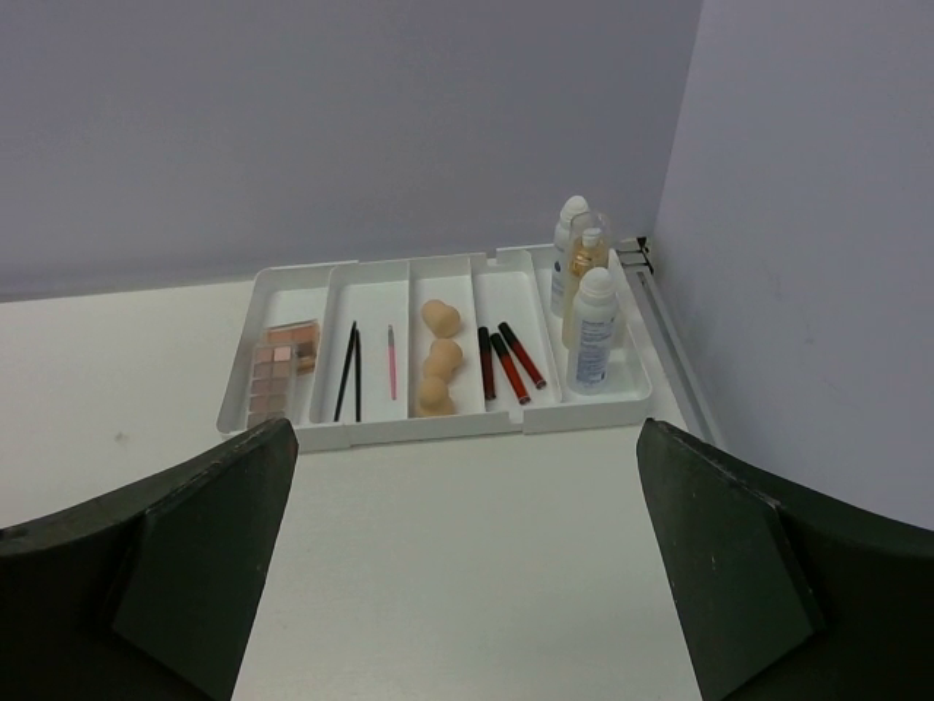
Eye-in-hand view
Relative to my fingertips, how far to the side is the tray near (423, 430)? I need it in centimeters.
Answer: left by 4.1 centimeters
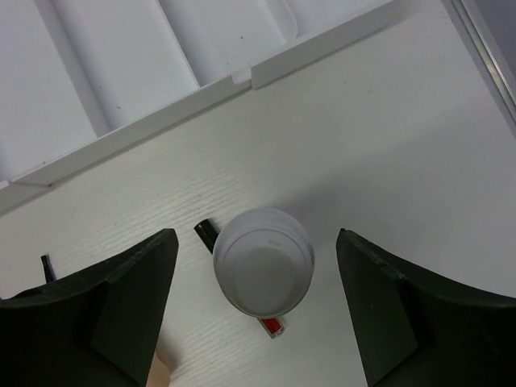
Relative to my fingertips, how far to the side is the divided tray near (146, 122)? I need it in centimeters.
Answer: left by 8.0 centimeters
